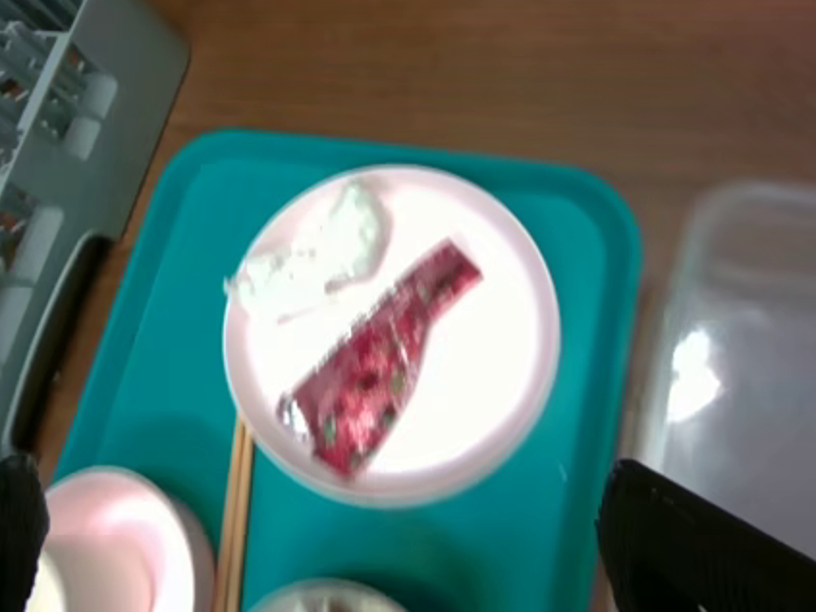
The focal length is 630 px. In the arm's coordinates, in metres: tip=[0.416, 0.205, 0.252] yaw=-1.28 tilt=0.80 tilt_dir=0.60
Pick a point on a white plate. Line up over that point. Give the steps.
White plate: pixel (467, 419)
Going straight down, the gripper lands at: (462, 480)
Error right in the image ≈ 0.004 m
Error up in the image ≈ 0.030 m
Image right, in the arm's axes = (cos(yaw), sin(yaw)) = (cos(-1.28), sin(-1.28)) = (0.287, -0.958)
Image up, in the arm's axes = (-sin(yaw), cos(yaw)) = (0.958, 0.287)
Move = error right × image right + error up × image up = 0.004 × (0.287, -0.958) + 0.030 × (0.958, 0.287) = (0.030, 0.005) m
New position = tip + move = (0.416, 0.205) + (0.030, 0.005) = (0.446, 0.210) m
Distance to move = √(0.030² + 0.005²) = 0.030 m
Lined up before the move (within 0.02 m)? 0.030 ≥ 0.02, so no
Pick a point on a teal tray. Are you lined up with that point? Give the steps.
Teal tray: pixel (489, 551)
Going straight down, the gripper lands at: (462, 480)
Error right in the image ≈ 0.010 m
Error up in the image ≈ -0.034 m
Image right, in the arm's axes = (cos(yaw), sin(yaw)) = (cos(-1.28), sin(-1.28)) = (0.287, -0.958)
Image up, in the arm's axes = (-sin(yaw), cos(yaw)) = (0.958, 0.287)
Move = error right × image right + error up × image up = 0.010 × (0.287, -0.958) + (-0.034) × (0.958, 0.287) = (-0.030, -0.019) m
New position = tip + move = (0.416, 0.205) + (-0.030, -0.019) = (0.386, 0.186) m
Distance to move = √((-0.030)² + (-0.019)²) = 0.036 m
Lined up (within 0.02 m)? 0.036 ≥ 0.02, so no
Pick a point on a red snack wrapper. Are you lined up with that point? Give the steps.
Red snack wrapper: pixel (344, 408)
Going straight down, the gripper lands at: (462, 480)
Error right in the image ≈ -0.059 m
Error up in the image ≈ 0.036 m
Image right, in the arm's axes = (cos(yaw), sin(yaw)) = (cos(-1.28), sin(-1.28)) = (0.287, -0.958)
Image up, in the arm's axes = (-sin(yaw), cos(yaw)) = (0.958, 0.287)
Move = error right × image right + error up × image up = -0.059 × (0.287, -0.958) + 0.036 × (0.958, 0.287) = (0.018, 0.067) m
New position = tip + move = (0.416, 0.205) + (0.018, 0.067) = (0.434, 0.272) m
Distance to move = √(0.018² + 0.067²) = 0.069 m
Lined up (within 0.02 m)? 0.069 ≥ 0.02, so no
